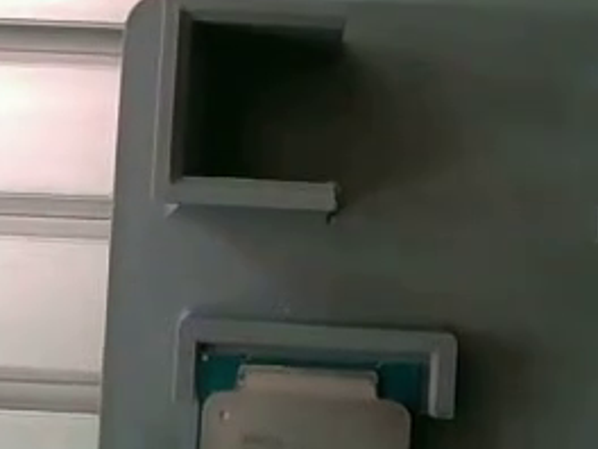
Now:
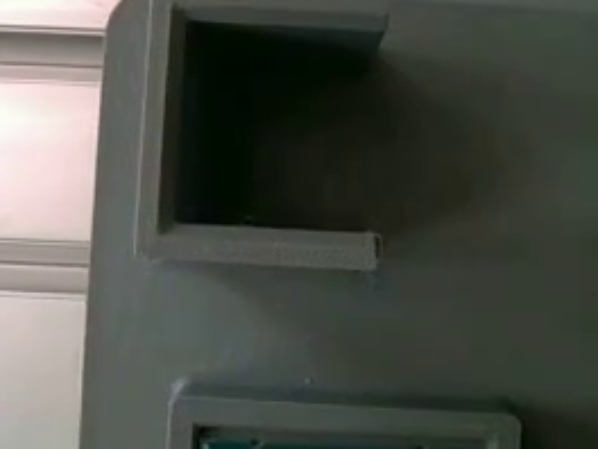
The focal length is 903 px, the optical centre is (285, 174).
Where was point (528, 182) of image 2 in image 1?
[465, 147]
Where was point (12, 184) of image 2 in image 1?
[44, 150]
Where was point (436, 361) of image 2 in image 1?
[389, 292]
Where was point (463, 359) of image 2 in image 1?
[411, 290]
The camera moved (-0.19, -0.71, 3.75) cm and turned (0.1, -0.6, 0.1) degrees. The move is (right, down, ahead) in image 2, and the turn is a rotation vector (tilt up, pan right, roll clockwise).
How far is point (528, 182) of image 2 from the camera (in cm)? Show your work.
Same point in image 1: (465, 147)
Lens distortion: small
With the camera's turn undone = (465, 147) rotated by (-0.1, 0.6, -0.1) degrees = (475, 148)
Parallax in x = 475 - 528 = -53 px
Pixels from centre = 475 - 285 = 190 px
Depth = (focal length * move right - pixels from centre * move ahead) / parallax = (903 * (-0.19) - 190 * 3.75) / (-53) = (-171.57 - 712.5) / (-53) = -884.07 / (-53) = 16.7 cm
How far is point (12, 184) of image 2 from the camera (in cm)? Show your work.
Same point in image 1: (44, 150)
Lens distortion: small
With the camera's turn undone = (44, 150) rotated by (-0.1, 0.6, -0.1) degrees = (54, 152)
Parallax in x = 54 - 12 = 42 px
Pixels from centre = 54 - 285 = -231 px
Depth = (focal length * move right - pixels from centre * move ahead) / parallax = (903 * (-0.19) - (-231) * 3.75) / 42 = (-171.57 - (-866.25)) / 42 = 694.68 / 42 = 16.5 cm
